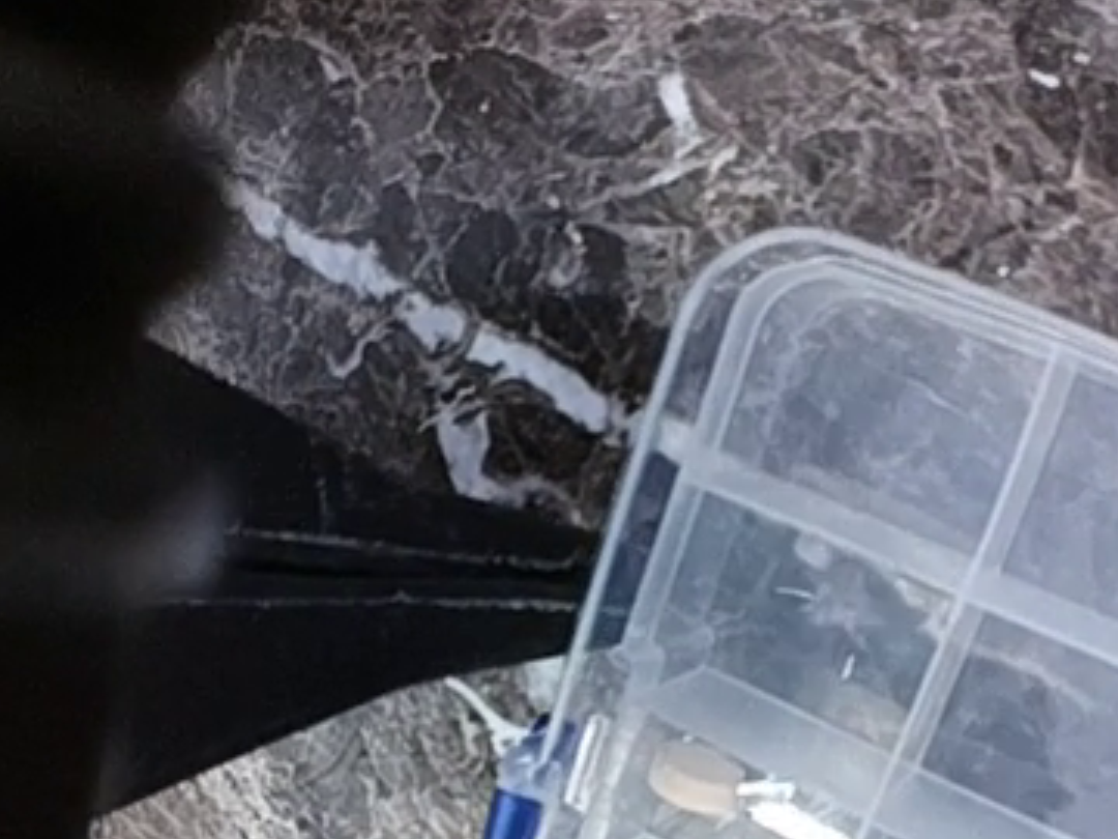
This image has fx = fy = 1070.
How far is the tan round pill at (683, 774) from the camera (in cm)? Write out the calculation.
Actual size ≈ 1.1 cm
Edge pixels: (650, 766), (737, 788)
Apparent size = √((737 - 650)² + (788 - 766)²) = 90 px
Depth = focal length × actual size / apparent size = 1070 × 1.1 / 90 = 13.1 cm
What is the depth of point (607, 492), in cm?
13.6
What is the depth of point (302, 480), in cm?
9.3
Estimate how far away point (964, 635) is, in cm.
11.7
